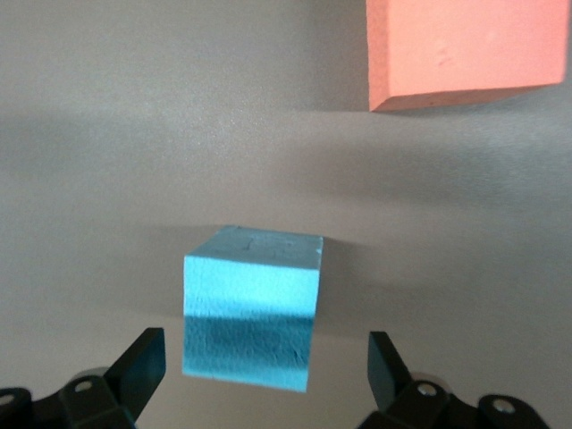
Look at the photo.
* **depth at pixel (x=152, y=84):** 19cm
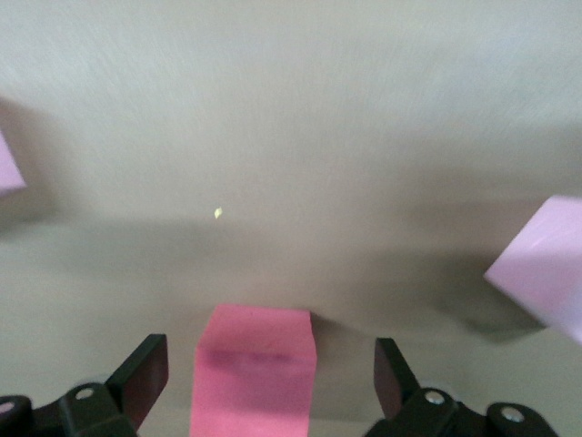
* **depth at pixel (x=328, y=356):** 23cm
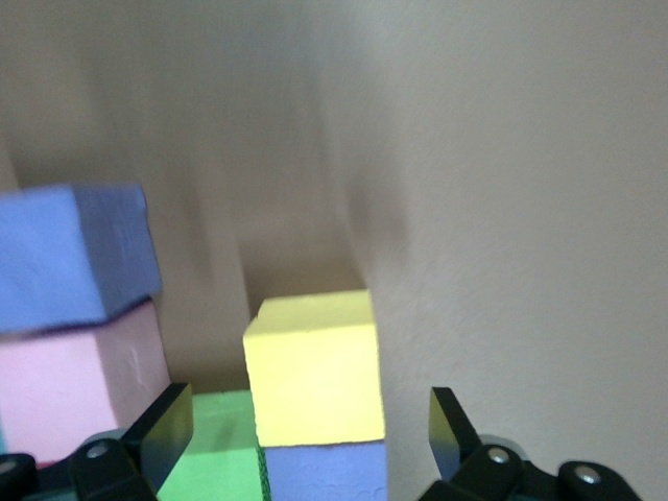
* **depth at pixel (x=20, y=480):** 9cm
